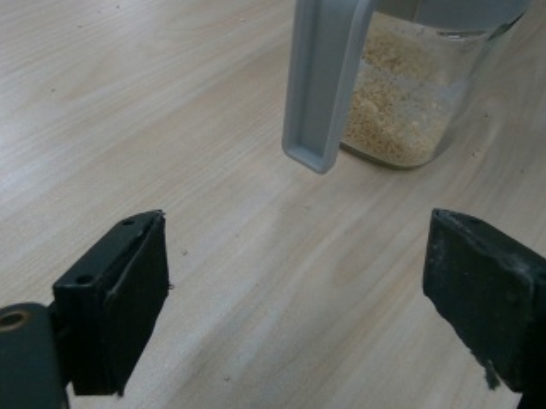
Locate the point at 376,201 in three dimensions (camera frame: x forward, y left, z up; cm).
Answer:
(16.5, -4.6, 0.1)

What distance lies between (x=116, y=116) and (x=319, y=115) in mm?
122

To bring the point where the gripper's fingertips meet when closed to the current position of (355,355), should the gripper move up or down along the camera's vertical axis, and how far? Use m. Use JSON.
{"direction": "down", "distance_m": 0.043}

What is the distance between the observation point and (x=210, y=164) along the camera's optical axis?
6.96 inches

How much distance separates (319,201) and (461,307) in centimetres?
8.7

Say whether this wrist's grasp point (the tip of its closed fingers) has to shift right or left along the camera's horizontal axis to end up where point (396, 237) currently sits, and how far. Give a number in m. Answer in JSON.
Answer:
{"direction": "right", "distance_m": 0.043}

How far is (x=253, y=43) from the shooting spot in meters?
0.242

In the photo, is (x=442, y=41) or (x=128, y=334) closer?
(x=128, y=334)

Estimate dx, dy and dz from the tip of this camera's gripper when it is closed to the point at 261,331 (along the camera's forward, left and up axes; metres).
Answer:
(0.016, 0.012, -0.037)

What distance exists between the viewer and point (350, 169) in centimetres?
17.6

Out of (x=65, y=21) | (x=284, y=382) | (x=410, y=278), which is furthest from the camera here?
(x=65, y=21)

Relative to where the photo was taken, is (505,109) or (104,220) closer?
(104,220)

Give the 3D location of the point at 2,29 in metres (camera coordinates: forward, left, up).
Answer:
(0.250, 0.186, 0.120)

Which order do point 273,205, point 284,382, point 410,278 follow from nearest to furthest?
point 284,382 < point 410,278 < point 273,205

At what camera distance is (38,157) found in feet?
0.581

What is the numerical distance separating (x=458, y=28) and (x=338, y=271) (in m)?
0.092

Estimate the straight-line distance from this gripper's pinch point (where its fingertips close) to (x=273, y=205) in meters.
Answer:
0.050

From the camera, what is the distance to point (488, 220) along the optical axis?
0.522ft

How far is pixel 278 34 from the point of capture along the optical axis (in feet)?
0.819

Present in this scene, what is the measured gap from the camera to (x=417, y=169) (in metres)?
0.176

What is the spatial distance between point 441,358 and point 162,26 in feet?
0.841

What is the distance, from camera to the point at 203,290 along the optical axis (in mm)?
138

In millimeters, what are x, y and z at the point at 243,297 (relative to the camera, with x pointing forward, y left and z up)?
(137, 11, -34)

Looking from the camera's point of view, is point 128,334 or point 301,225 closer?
point 128,334

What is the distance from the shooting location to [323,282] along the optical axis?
5.55 inches

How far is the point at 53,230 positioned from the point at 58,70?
0.399ft

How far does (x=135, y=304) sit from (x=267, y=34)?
222 mm
